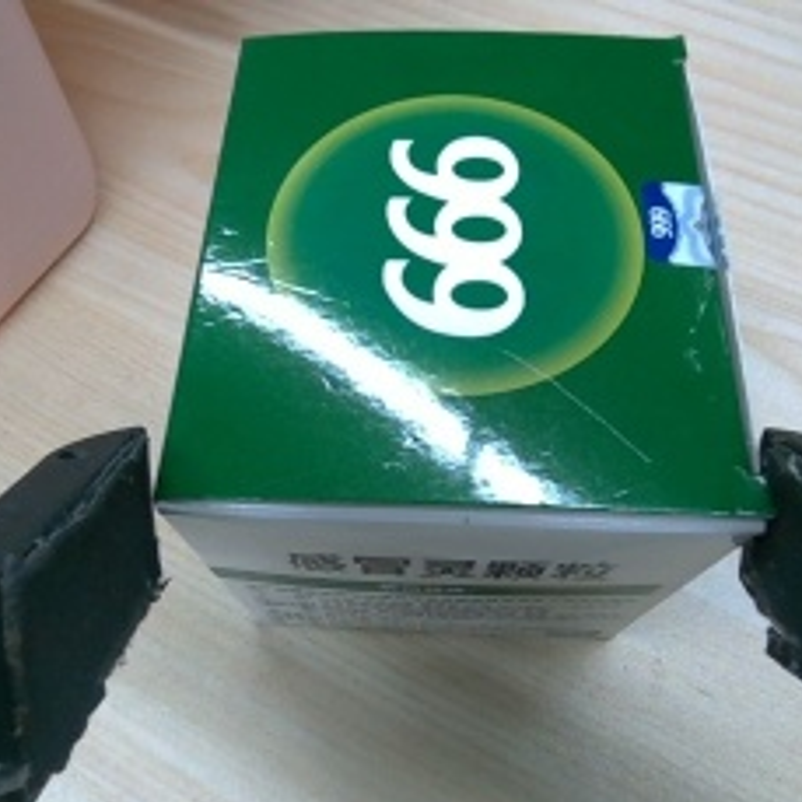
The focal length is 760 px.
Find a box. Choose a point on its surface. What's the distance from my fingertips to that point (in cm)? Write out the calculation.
Where the fingertips would meet: pixel (440, 464), depth ≈ 11.2 cm
Box: pixel (457, 464), depth ≈ 8.1 cm
Ahead = object depth − fingertip depth = 8.1 − 11.2 = -3.1 cm
Right of the fingertips ≈ -0.1 cm
Down from the fingertips ≈ -0.2 cm
Distance = √(ahead² + right² + down²) = √((-3.1)² + (-0.1)² + (-0.2)²) = 3.1 cm
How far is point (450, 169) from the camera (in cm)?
9.7
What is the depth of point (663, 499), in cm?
7.9
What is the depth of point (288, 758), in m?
0.15
